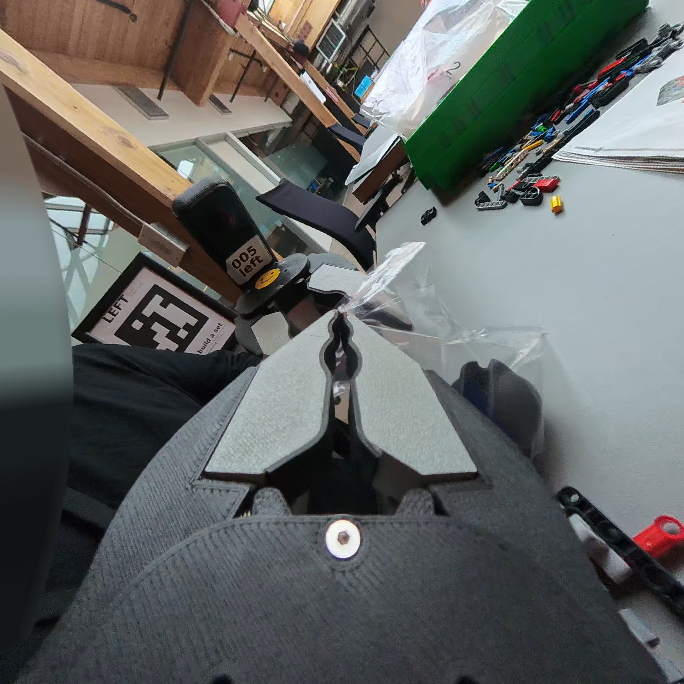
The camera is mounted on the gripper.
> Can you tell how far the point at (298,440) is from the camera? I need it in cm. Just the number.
7.2
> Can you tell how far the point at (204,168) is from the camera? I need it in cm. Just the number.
401.7
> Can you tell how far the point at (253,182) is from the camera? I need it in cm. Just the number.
443.1
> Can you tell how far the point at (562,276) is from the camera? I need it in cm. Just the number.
20.9
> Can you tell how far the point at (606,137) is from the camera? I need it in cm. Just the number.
25.2
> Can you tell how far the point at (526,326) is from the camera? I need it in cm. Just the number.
20.8
